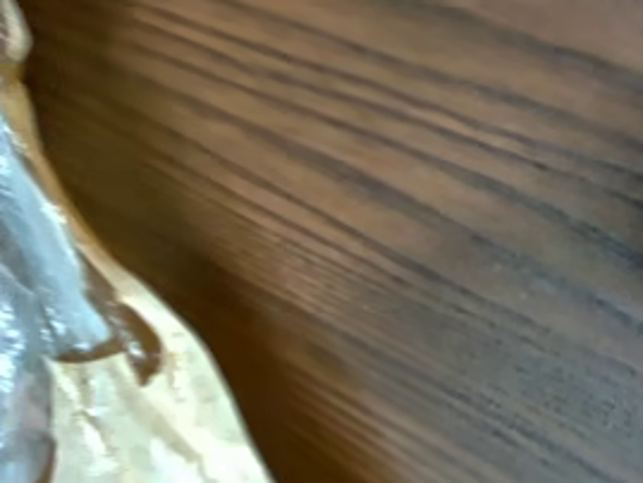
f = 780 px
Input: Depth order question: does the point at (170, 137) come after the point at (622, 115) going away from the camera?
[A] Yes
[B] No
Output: [A]
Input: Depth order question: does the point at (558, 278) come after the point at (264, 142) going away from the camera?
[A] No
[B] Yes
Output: [A]
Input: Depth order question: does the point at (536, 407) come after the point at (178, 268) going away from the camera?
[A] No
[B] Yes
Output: [A]
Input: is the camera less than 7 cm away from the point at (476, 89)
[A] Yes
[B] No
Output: [B]
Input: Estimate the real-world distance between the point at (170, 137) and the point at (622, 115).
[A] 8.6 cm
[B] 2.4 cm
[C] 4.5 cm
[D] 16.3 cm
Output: [A]
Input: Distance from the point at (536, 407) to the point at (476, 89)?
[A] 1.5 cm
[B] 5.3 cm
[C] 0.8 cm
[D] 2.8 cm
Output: [B]
